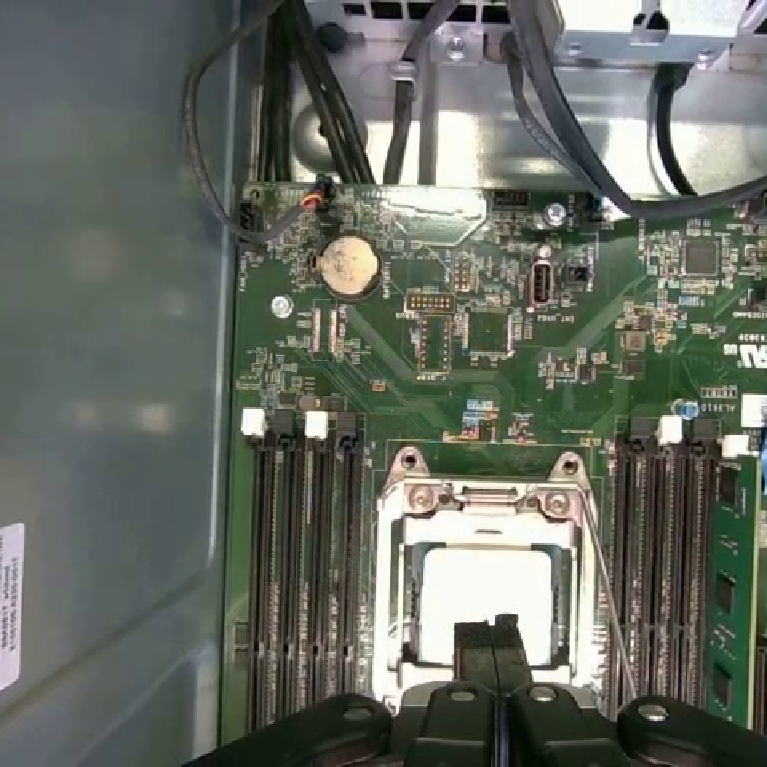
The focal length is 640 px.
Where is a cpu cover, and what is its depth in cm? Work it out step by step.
Location: (480, 499)
Opposite edges: (374, 578), (606, 565)
Apparent span = sqrt((606 - 374)^2 + (578 - 565)^2) = 232 px
Physical span: about 7.9 cm
Distance from the camera = focal length * physical span / apparent span = 640 * 7.9 / 232 = 21.8 cm
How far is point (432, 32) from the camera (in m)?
0.230
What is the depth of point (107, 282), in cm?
14.5
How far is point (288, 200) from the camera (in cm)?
22.2
